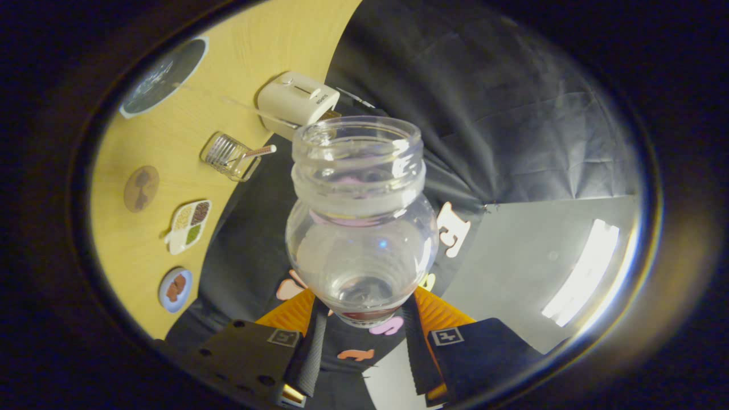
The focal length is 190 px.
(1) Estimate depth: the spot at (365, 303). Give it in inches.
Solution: roughly 3.0in
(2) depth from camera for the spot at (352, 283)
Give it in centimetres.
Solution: roughly 7.2cm
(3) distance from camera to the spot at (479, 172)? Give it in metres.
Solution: roughly 0.974m
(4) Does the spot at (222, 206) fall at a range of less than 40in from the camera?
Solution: yes
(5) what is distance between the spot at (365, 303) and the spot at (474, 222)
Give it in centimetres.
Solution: roughly 136.8cm
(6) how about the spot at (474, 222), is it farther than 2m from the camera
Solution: no
